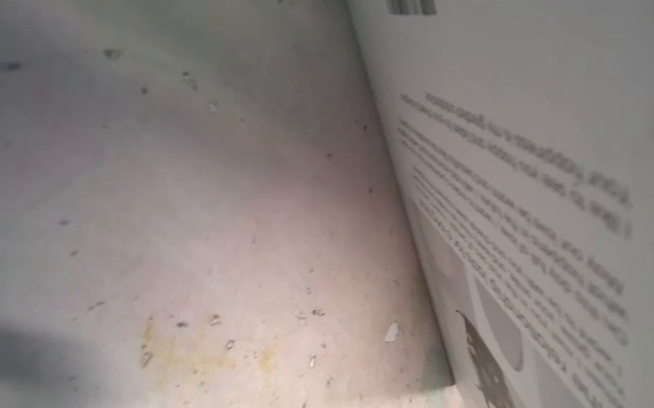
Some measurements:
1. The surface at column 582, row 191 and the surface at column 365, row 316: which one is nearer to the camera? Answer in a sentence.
In the depth comparison of the surface at column 582, row 191 and the surface at column 365, row 316, the closer one is the surface at column 582, row 191.
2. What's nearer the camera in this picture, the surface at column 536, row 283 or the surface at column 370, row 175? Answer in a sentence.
The surface at column 536, row 283 and the surface at column 370, row 175 differ in depth, and the closer of them is the surface at column 536, row 283.
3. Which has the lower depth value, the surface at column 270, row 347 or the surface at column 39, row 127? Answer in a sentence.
Out of the surface at column 270, row 347 and the surface at column 39, row 127, closest to the camera is the surface at column 39, row 127.
